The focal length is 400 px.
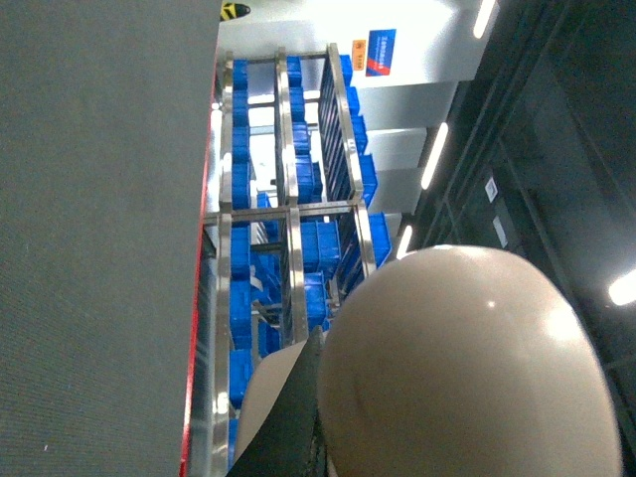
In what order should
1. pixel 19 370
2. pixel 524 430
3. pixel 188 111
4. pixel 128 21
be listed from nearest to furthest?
pixel 524 430 → pixel 19 370 → pixel 128 21 → pixel 188 111

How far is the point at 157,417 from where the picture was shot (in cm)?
50.0

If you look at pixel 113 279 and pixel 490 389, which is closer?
pixel 490 389

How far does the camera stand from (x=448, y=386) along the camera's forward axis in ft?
0.224

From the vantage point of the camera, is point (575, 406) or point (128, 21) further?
point (128, 21)

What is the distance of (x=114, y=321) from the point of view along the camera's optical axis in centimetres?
40.5

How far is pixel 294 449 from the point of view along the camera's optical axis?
0.226ft

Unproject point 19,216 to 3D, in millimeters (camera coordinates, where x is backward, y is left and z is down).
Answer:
(-277, 216, -22)

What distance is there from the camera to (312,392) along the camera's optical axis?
0.280ft

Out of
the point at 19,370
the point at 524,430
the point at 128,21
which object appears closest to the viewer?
the point at 524,430

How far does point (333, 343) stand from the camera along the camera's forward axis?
8.4cm

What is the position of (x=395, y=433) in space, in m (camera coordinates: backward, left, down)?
(-0.070, -0.012, 0.033)

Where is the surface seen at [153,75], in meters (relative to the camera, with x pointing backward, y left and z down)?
(-0.567, 0.249, -0.247)

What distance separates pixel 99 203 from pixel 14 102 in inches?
4.92

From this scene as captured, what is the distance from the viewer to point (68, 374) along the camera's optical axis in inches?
12.60

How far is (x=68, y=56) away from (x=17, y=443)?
1.030 feet

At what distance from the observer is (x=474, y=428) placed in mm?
65

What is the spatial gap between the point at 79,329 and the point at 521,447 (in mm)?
371

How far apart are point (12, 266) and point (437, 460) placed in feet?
1.008

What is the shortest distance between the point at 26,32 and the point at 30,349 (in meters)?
0.235

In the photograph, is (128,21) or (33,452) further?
(128,21)

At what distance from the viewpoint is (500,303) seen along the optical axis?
0.243 ft

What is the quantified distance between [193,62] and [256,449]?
87.3 cm
